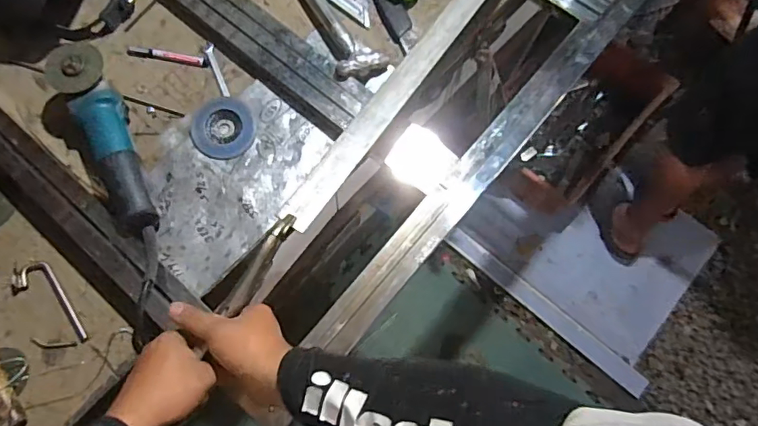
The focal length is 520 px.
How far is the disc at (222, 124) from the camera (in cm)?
79.8
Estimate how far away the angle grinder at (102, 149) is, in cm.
74.7
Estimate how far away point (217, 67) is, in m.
0.832
